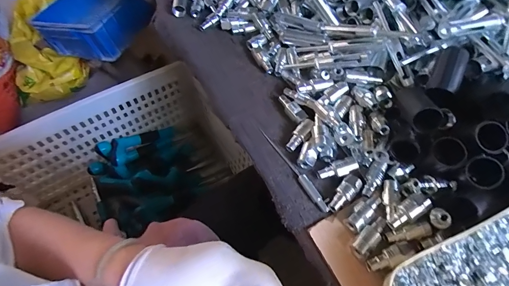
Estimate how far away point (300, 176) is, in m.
0.385
